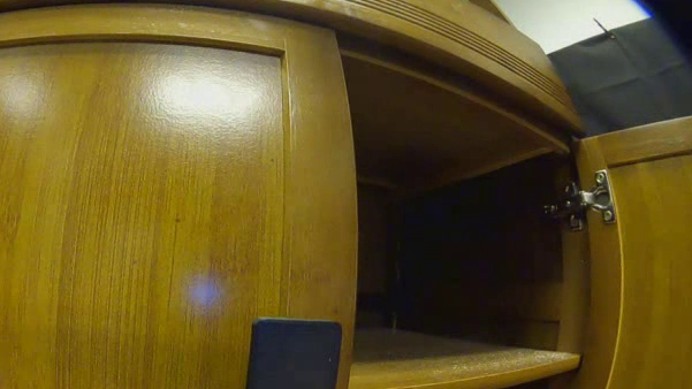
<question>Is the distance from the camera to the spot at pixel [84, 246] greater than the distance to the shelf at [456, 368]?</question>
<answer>No.</answer>
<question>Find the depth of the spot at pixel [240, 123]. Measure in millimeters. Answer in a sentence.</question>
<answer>The camera sees the spot at pixel [240, 123] at a depth of 152 mm.</answer>
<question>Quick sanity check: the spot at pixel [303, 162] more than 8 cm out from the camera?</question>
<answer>Yes.</answer>
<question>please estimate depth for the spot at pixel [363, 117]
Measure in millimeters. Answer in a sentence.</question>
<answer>The range from the camera to the spot at pixel [363, 117] is 320 mm.</answer>
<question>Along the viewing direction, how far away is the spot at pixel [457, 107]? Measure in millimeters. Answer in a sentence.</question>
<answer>The range from the camera to the spot at pixel [457, 107] is 281 mm.</answer>
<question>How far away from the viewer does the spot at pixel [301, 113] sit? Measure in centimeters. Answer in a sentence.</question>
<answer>The spot at pixel [301, 113] sits 16.8 cm from the camera.</answer>
